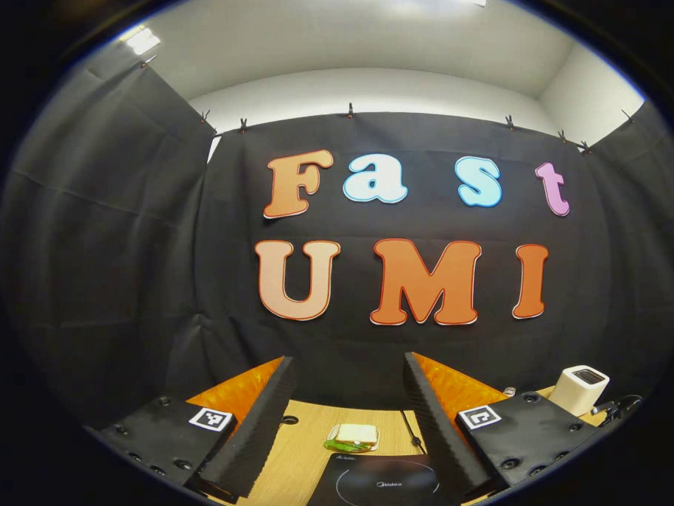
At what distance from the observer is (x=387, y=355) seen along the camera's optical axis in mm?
659

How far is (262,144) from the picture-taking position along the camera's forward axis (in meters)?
0.865

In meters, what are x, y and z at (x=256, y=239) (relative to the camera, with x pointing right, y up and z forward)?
(-0.293, 0.056, 0.823)

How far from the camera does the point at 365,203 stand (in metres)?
0.748

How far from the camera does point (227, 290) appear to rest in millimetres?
826

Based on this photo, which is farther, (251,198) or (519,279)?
(251,198)

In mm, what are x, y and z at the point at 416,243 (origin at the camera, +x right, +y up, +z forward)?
(244, 34, 692)

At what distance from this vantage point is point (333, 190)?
30.74 inches

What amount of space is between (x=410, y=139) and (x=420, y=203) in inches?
12.00

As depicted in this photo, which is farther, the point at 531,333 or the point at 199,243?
the point at 199,243

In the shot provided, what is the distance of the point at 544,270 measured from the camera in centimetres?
56.1

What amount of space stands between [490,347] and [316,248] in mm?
676

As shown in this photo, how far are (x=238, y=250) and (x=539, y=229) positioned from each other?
1.106 meters

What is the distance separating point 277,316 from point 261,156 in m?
0.714

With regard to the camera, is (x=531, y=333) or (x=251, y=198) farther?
(x=251, y=198)

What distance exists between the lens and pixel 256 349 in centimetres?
77.1

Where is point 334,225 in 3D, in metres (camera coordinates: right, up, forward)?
(-0.010, 0.102, 0.761)

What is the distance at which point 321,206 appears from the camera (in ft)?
2.566

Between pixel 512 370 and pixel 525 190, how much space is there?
713 mm

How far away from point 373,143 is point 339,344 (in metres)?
0.814

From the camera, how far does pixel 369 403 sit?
0.643 meters
